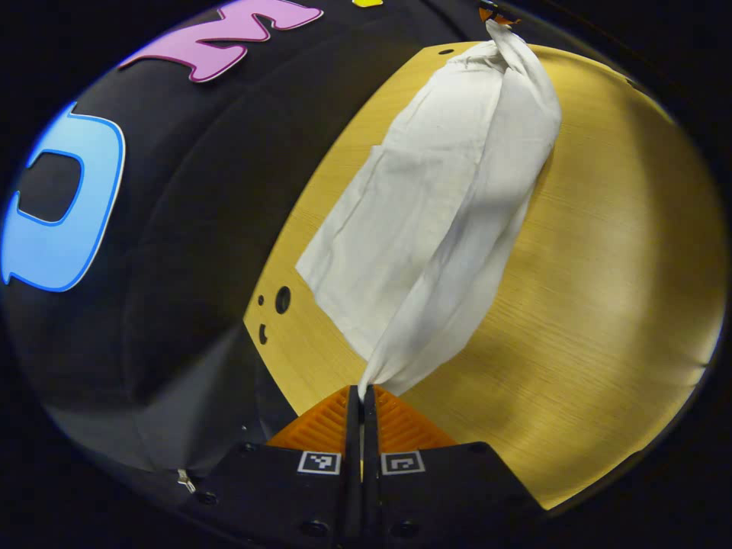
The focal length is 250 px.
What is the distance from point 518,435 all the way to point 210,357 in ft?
1.822

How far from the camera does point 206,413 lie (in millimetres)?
370

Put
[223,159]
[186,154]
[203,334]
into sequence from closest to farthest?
[186,154], [223,159], [203,334]

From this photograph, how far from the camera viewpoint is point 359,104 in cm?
41.1

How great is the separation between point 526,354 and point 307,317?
0.928ft

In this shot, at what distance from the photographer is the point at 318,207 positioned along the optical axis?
0.405 metres

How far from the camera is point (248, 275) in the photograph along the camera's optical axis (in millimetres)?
455

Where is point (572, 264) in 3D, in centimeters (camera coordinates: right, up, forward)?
(16.7, 1.0, 14.5)

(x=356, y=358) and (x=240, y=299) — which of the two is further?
(x=240, y=299)

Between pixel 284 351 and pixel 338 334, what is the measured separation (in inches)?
5.25

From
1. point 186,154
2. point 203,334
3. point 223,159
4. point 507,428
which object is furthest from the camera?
point 203,334

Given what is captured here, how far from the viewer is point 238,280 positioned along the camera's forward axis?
0.438 metres

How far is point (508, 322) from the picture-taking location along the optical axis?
0.172 m

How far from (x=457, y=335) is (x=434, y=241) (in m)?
0.110

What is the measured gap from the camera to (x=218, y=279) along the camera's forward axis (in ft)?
1.296

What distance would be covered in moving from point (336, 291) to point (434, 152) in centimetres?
24.2

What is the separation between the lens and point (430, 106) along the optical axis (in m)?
0.287

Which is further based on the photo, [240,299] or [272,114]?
[240,299]

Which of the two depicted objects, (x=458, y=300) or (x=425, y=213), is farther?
(x=425, y=213)

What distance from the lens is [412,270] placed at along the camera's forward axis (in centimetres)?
24.8

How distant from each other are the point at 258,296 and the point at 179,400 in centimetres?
33.4

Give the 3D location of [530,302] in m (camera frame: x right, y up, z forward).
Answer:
(0.133, -0.025, 0.164)

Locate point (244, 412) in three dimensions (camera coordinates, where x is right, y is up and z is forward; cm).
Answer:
(-29.4, -37.5, 44.6)
